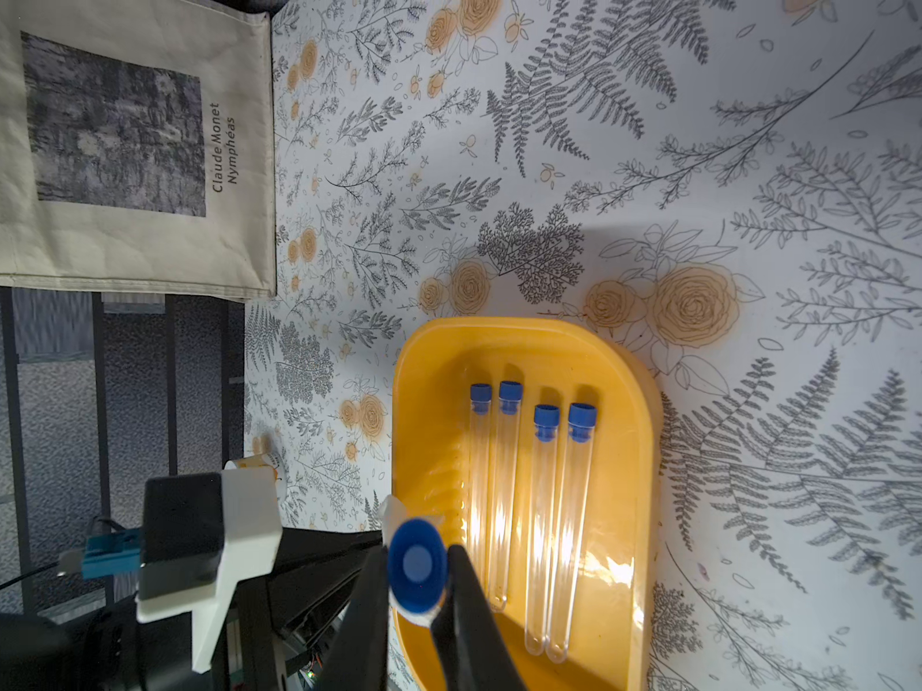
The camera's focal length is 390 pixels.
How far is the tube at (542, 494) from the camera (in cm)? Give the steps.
True size ≈ 16.9 cm
Edge pixels: (535, 654), (547, 405)
Size in pixels = sqrt((547 - 535)^2 + (654 - 405)^2) = 249 px
Depth = focal length * true size / size in pixels = 390 * 16.9 / 249 = 26.5 cm
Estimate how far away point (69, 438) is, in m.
0.569
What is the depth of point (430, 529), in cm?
8.6
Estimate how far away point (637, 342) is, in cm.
22.2
